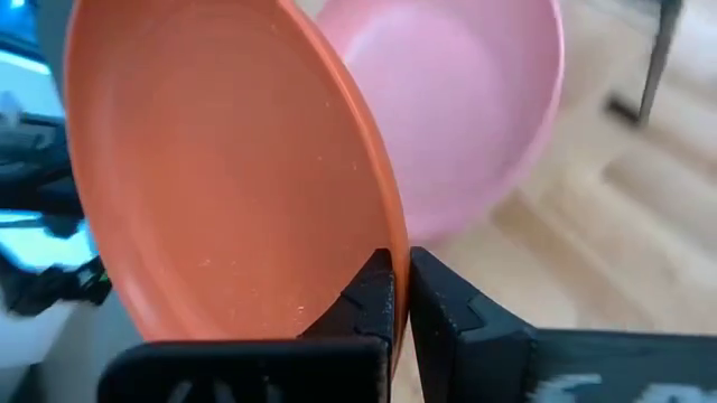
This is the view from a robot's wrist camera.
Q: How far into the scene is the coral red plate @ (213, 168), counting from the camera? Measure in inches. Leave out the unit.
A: 6.2
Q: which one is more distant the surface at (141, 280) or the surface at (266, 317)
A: surface at (141, 280)
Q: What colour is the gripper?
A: The gripper is black.
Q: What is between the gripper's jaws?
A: The rim of a plate.
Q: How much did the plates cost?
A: Can't tell from the photo.
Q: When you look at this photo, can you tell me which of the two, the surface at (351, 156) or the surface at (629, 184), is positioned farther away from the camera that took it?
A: surface at (629, 184)
